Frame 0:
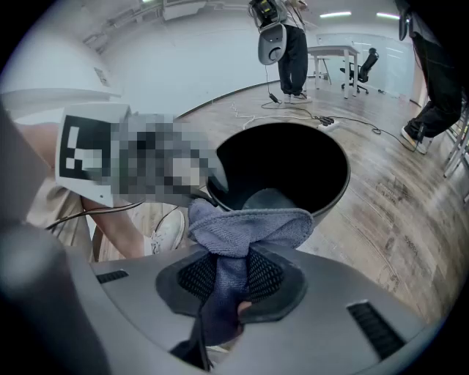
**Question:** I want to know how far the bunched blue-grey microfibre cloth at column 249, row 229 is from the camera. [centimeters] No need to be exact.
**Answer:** 9

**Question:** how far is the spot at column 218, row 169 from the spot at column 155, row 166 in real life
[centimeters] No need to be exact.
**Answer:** 7

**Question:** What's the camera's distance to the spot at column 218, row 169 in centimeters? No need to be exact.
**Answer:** 14

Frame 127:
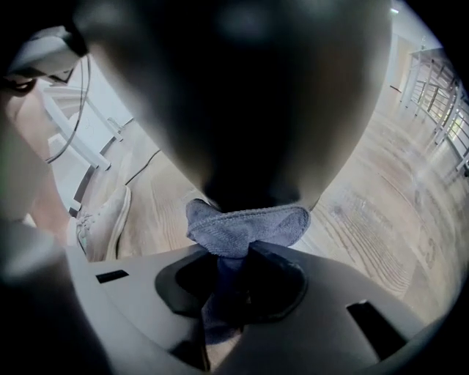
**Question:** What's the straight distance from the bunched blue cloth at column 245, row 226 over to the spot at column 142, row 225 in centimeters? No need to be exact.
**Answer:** 25

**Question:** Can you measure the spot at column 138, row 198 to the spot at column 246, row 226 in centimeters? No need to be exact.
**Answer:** 32

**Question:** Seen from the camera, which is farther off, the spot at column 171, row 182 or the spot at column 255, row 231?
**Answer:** spot at column 171, row 182

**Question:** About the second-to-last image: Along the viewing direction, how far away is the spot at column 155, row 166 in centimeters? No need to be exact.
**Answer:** 11

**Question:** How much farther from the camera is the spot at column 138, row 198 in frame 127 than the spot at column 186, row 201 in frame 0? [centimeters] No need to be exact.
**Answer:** 11

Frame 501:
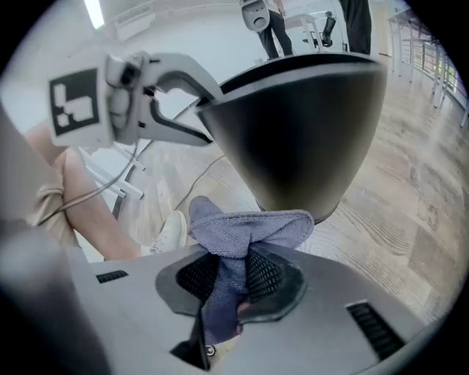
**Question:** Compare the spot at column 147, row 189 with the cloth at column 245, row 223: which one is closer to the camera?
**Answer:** cloth at column 245, row 223

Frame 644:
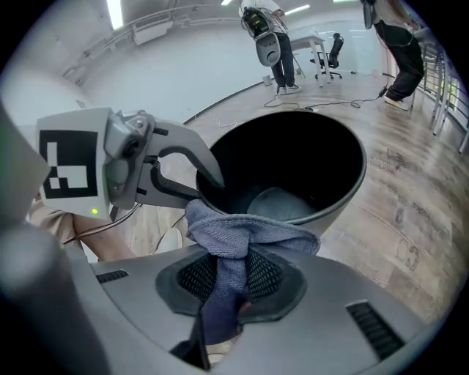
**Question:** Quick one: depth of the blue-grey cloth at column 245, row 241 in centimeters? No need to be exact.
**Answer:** 8

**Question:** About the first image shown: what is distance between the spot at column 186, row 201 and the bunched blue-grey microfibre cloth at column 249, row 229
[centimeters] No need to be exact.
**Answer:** 9

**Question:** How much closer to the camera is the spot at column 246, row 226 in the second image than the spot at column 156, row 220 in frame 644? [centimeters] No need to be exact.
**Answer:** 46

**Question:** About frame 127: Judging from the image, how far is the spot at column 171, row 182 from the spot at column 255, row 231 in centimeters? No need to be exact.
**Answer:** 24

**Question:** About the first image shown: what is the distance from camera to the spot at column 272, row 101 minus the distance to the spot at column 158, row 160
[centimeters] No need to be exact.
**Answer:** 108

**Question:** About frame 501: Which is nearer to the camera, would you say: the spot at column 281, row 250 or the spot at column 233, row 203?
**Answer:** spot at column 281, row 250

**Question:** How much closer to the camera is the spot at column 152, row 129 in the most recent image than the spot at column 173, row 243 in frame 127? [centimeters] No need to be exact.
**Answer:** 8

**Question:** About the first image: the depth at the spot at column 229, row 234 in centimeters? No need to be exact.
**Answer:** 8

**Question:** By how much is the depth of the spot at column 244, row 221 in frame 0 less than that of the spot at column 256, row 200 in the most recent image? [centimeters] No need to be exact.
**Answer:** 17

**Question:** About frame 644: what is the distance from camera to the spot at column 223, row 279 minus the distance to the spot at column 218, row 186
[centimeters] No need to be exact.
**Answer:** -7

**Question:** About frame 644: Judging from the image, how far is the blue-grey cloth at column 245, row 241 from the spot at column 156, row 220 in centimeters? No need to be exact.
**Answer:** 66

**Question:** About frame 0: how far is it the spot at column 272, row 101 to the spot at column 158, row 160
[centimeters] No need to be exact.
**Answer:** 163

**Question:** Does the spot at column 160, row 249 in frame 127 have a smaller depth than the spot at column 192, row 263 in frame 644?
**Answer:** No

